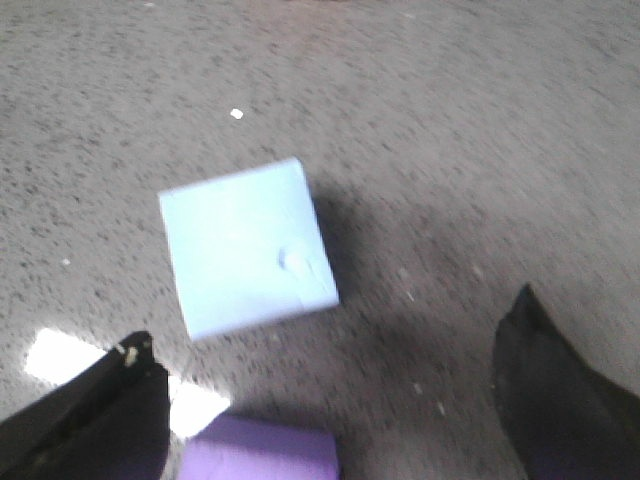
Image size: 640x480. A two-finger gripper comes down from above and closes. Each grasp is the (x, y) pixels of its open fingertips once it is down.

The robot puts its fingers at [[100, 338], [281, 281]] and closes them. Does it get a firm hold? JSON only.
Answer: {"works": false, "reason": "finger_hits_object"}

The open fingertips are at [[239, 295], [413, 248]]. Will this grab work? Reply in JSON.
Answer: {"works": false, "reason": "finger_hits_object"}

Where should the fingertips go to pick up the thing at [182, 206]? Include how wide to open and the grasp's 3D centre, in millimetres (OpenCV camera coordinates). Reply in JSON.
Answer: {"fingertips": [[166, 281], [341, 235]], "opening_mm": 84, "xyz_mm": [-29, 14, 230]}

